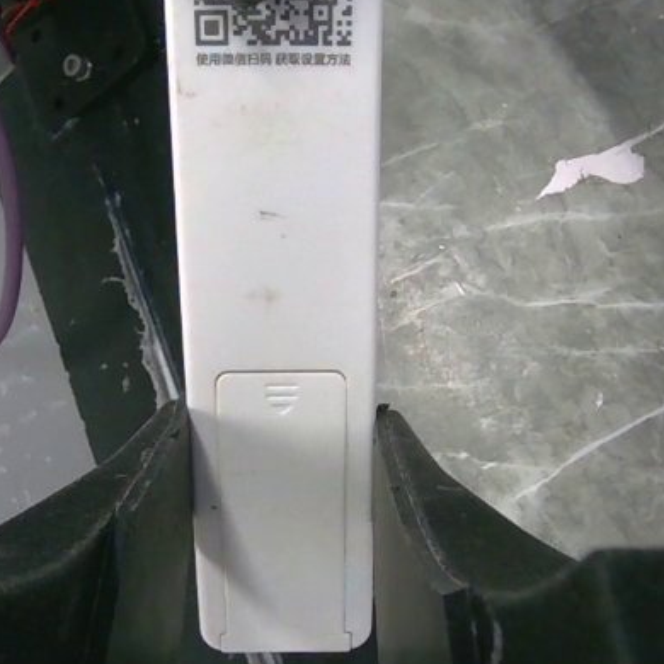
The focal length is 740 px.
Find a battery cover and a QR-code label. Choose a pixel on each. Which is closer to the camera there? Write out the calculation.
Battery cover: pixel (280, 504), depth ≈ 14.1 cm
QR-code label: pixel (320, 17), depth ≈ 11.6 cm
Depths: 11.6 < 14.1
Closer: QR-code label
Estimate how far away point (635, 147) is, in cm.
23.5
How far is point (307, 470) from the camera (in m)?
0.139
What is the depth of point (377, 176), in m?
0.123
